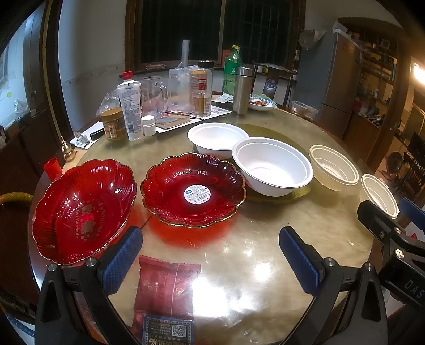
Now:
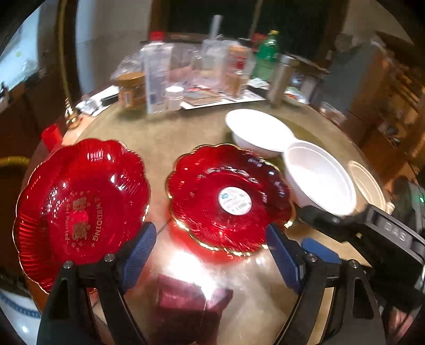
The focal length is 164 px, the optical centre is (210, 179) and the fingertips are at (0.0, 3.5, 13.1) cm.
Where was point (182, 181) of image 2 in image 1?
[153, 185]
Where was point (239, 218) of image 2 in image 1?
[200, 205]
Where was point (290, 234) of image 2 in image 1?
[248, 213]
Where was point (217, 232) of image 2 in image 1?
[183, 217]
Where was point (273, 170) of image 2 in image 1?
[227, 165]
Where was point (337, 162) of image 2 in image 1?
[293, 148]
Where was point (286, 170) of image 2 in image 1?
[236, 163]
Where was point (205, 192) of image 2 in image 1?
[173, 191]
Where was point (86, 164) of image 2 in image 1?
[89, 178]
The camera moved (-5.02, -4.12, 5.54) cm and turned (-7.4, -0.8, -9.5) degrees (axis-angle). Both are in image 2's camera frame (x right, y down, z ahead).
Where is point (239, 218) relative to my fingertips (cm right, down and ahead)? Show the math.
Match in image 1: (200, 205)
Lens distortion: small
Corrected for the turn = (200, 205) rotated by (7.4, 0.8, 9.5) degrees = (200, 182)
Shift in x = 200 - 239 = -39 px
Pixels from centre = 200 - 210 = -10 px
Depth = (focal length * move right - pixels from centre * move ahead) / shift = (164 * (-5.02) - (-10) * 5.54) / (-39) = (-823.28 - (-55.4)) / (-39) = -767.88 / (-39) = 19.7 cm
Right of the camera = (x - centre x) * depth / focal length = (239 - 210) * 19.7 / 164 = 3.5 cm
Down from the camera = (y - centre y) * depth / focal length = (218 - 179) * 19.7 / 164 = 4.7 cm
From the fingertips = (right, down, depth) - fingertips = (3.5, 4.7, 19.7) - (0.0, 3.5, 13.1) = (3.5, 1.2, 6.6) cm
Is that point where the fingertips would close? no
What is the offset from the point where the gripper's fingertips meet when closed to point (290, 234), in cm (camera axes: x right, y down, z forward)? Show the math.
Match in image 1: (248, 213)
Lens distortion: too large to triangulate
Depth by eye ~ 22.6 cm
Right of the camera ~ 12.5 cm
Down from the camera ~ 8.6 cm
From the fingertips = (right, down, depth) - fingertips = (12.5, 8.6, 22.6) - (0.0, 3.5, 13.1) = (12.5, 5.1, 9.5) cm
Is that point where the fingertips would close? no
